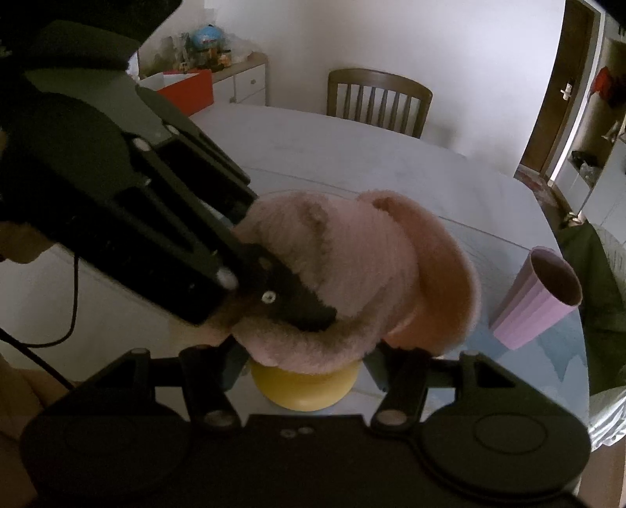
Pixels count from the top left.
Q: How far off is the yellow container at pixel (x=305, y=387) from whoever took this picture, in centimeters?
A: I'd estimate 13.2 centimeters.
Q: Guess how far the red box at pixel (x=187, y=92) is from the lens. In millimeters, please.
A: That's 598 millimeters.
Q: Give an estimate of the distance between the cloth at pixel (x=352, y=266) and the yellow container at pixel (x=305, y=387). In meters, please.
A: Around 0.066 meters, point to point.
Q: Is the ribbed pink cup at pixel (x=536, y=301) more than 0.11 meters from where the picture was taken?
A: yes
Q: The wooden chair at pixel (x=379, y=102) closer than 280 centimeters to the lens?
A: yes
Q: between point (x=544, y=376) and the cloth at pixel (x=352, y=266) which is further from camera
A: Point (x=544, y=376) is more distant.
